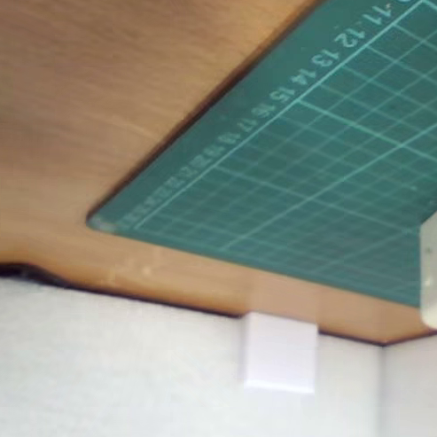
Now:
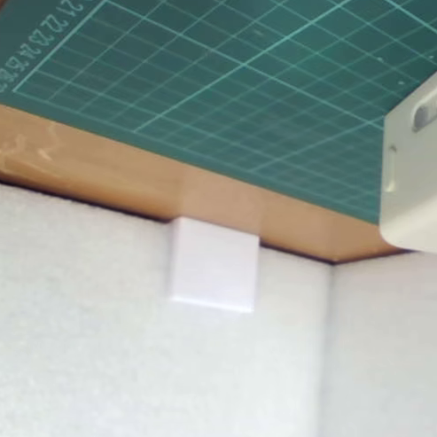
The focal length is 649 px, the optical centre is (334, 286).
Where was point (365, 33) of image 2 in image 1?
[401, 172]
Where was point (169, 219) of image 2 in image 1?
[241, 315]
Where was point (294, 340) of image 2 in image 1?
[352, 417]
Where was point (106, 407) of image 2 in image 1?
out of view
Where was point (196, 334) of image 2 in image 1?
[266, 415]
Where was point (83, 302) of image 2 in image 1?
[173, 391]
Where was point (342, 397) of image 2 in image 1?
out of view
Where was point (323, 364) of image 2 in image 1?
out of view
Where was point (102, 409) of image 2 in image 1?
out of view
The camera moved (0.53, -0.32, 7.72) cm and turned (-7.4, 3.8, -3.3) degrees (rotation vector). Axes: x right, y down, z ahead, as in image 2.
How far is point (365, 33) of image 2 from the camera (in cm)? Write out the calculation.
In image 1: (401, 172)
Lens distortion: small
Without the rotation = (401, 172) rotated by (7.4, -3.8, 3.3) degrees = (368, 87)
Shift in y = 87 - 33 = 54 px
Pixels from centre = 87 - 286 = -199 px
Depth = (focal length · move down - pixels from centre · move ahead) / shift = (649 · (-0.32) - (-199) · 7.72) / 54 = (-207.68 - (-1536.28)) / 54 = 1328.6 / 54 = 24.6 cm
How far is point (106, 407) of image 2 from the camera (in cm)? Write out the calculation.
In image 1: out of view, so can't triangulate
Depth by eye ≈ 48.9 cm
